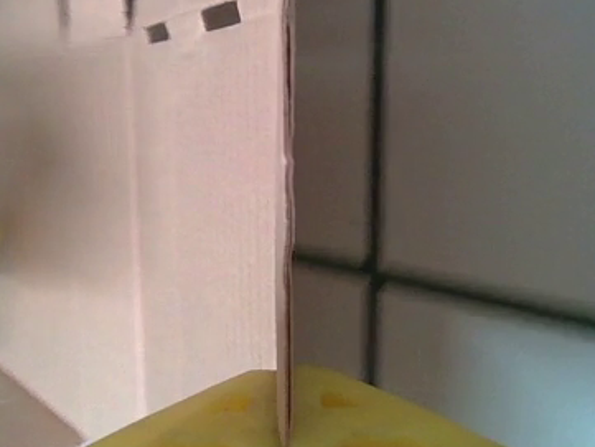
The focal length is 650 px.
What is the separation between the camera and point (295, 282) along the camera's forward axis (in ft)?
0.52

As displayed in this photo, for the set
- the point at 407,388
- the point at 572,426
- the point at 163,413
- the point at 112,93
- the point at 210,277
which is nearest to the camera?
the point at 163,413

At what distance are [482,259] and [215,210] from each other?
0.241 feet

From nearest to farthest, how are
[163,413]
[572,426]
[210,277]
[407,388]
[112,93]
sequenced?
1. [163,413]
2. [572,426]
3. [407,388]
4. [210,277]
5. [112,93]

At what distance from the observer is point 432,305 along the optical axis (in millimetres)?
132

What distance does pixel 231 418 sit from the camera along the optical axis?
7.8cm

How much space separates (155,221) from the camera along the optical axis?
0.624 feet

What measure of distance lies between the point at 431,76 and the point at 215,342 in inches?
3.58

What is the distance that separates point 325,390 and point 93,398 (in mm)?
166

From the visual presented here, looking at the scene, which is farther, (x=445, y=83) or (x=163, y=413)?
(x=445, y=83)

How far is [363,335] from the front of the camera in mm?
146

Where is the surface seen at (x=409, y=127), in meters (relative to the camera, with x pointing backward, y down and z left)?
(-0.131, -0.019, -0.023)

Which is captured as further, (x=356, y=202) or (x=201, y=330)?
(x=201, y=330)

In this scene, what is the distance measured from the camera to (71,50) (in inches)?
8.59

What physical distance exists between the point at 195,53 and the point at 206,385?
0.09 m

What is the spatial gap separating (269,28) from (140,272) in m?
0.09

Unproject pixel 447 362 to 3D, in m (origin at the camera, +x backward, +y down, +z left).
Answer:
(-0.132, 0.027, -0.029)

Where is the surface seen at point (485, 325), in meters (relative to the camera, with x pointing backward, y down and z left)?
(-0.125, 0.019, -0.035)

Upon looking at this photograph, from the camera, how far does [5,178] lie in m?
0.27

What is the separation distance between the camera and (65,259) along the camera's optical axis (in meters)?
0.23

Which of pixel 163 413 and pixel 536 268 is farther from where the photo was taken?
pixel 536 268

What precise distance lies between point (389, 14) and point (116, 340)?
13.9 cm

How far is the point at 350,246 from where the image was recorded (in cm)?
14.6
